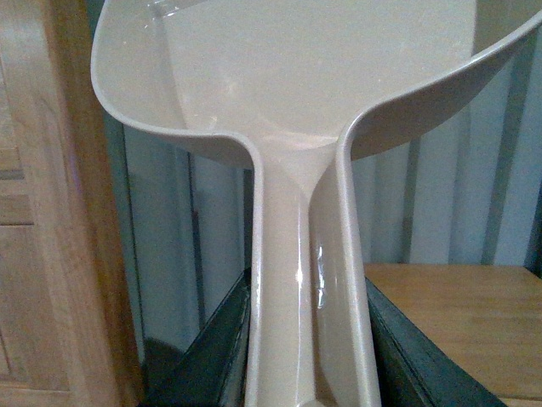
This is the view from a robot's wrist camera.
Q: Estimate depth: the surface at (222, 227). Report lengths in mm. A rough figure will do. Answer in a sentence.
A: The camera is 761 mm from the surface at (222, 227).
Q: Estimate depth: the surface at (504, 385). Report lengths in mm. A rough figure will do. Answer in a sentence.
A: The camera is 439 mm from the surface at (504, 385).
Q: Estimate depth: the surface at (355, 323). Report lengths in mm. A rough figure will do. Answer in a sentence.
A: The camera is 73 mm from the surface at (355, 323).
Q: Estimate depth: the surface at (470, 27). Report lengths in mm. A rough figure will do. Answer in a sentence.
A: The camera is 166 mm from the surface at (470, 27).
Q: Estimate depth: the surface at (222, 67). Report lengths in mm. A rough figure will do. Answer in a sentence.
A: The camera is 211 mm from the surface at (222, 67).
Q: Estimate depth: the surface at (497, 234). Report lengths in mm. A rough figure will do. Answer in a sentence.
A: The camera is 773 mm from the surface at (497, 234).
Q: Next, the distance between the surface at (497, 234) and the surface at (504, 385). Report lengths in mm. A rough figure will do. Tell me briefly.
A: About 431 mm apart.
